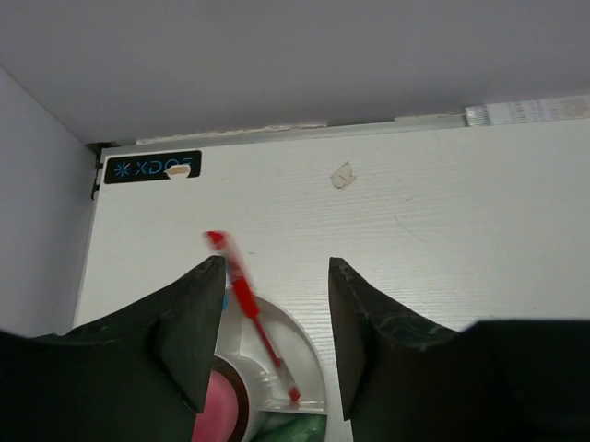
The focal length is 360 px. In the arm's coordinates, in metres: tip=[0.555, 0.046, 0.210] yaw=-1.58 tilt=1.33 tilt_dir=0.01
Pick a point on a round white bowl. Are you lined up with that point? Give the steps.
Round white bowl: at (312, 348)
Where the gripper would land if it went straight down: (297, 335)
Error right in the image ≈ 0.013 m
Error up in the image ≈ -0.011 m
Image right, in the arm's axes = (cos(yaw), sin(yaw)) = (cos(-1.58), sin(-1.58)) = (-0.009, -1.000)
Image up, in the arm's axes = (-sin(yaw), cos(yaw)) = (1.000, -0.009)
Move = error right × image right + error up × image up = 0.013 × (-0.009, -1.000) + (-0.011) × (1.000, -0.009) = (-0.011, -0.013) m
Goal = tip + move = (0.555, 0.046) + (-0.011, -0.013) = (0.544, 0.033) m
Length of the move = √((-0.011)² + (-0.013)²) = 0.017 m
Lined up (within 0.02 m)? 0.017 < 0.02, so yes
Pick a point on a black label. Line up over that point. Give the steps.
Black label: at (152, 168)
Where the gripper would land if it went straight down: (297, 335)
Error right in the image ≈ -0.162 m
Error up in the image ≈ 0.182 m
Image right, in the arm's axes = (cos(yaw), sin(yaw)) = (cos(-1.58), sin(-1.58)) = (-0.009, -1.000)
Image up, in the arm's axes = (-sin(yaw), cos(yaw)) = (1.000, -0.009)
Move = error right × image right + error up × image up = -0.162 × (-0.009, -1.000) + 0.182 × (1.000, -0.009) = (0.183, 0.160) m
Goal = tip + move = (0.555, 0.046) + (0.183, 0.160) = (0.738, 0.206) m
Length of the move = √(0.183² + 0.160²) = 0.243 m
Lined up to begin with (within 0.02 m)? 0.243 ≥ 0.02, so no
